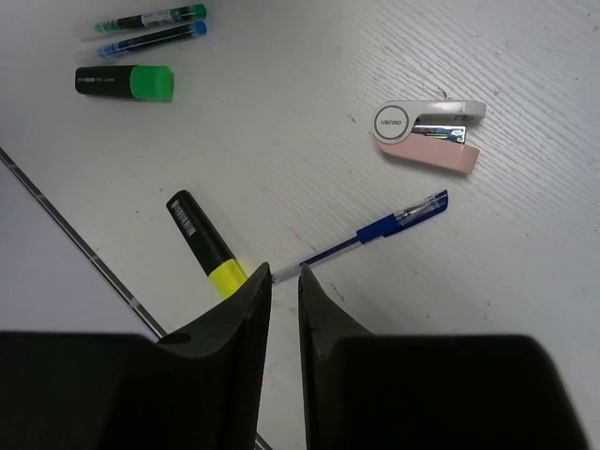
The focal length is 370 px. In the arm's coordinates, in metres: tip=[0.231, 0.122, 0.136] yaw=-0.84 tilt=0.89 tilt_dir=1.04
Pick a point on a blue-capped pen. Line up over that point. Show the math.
Blue-capped pen: at (397, 222)
Going straight down, the gripper lands at: (351, 245)
Offset right in the picture ≈ 0.032 m
Offset up in the picture ≈ 0.017 m
Picture right, in the arm's axes = (cos(yaw), sin(yaw)) = (cos(-0.84), sin(-0.84)) = (0.667, -0.745)
Picture up, in the arm's axes = (-sin(yaw), cos(yaw)) = (0.745, 0.667)
Move = offset right · picture right + offset up · picture up = 0.032 · (0.667, -0.745) + 0.017 · (0.745, 0.667) = (0.034, -0.013) m
Goal = tip + move = (0.231, 0.122) + (0.034, -0.013) = (0.265, 0.109) m
Distance to move = √(0.034² + (-0.013)²) = 0.036 m
Lined up already (within 0.02 m)? 0.036 ≥ 0.02, so no
